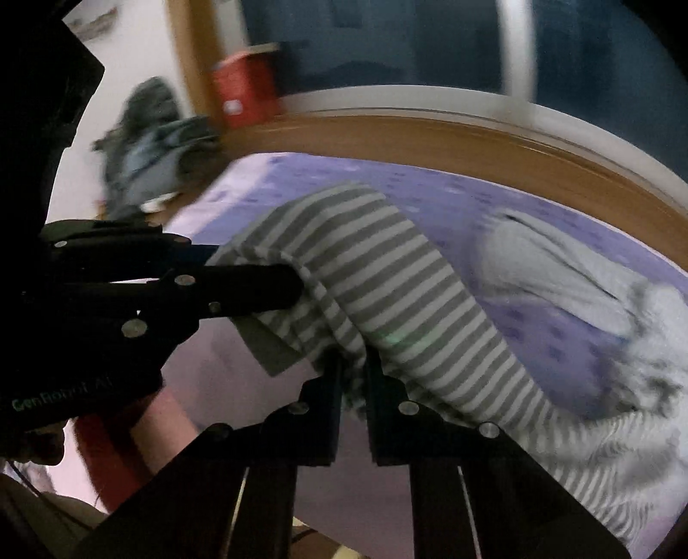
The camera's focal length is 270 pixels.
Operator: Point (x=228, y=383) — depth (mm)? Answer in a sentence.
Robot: The distance from the camera to point (x=228, y=383) is 184mm.
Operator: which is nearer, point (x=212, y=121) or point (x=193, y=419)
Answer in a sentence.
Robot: In the comparison between point (x=212, y=121) and point (x=193, y=419), the closer to the camera is point (x=193, y=419).
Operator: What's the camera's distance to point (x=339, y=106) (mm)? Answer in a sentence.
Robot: Measured from the camera, point (x=339, y=106) is 472mm away.
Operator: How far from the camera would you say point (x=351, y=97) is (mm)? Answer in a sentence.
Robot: The camera sees point (x=351, y=97) at a depth of 443mm.
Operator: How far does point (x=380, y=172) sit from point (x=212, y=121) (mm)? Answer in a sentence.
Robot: The 3D distance between point (x=212, y=121) and point (x=380, y=172) comes to 499mm.
